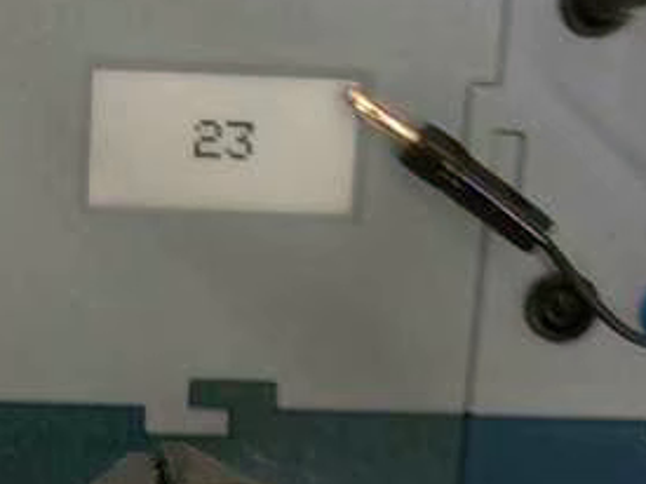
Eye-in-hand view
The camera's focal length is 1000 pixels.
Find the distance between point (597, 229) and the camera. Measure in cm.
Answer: Around 20.3 centimetres.
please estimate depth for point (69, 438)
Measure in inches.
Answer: Around 7.2 inches.
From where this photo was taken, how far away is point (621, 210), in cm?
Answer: Around 20.3 centimetres.
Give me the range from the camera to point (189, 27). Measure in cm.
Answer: Around 18.2 centimetres.
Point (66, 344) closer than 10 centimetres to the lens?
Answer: No.
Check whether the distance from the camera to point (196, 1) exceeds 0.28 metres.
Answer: No.
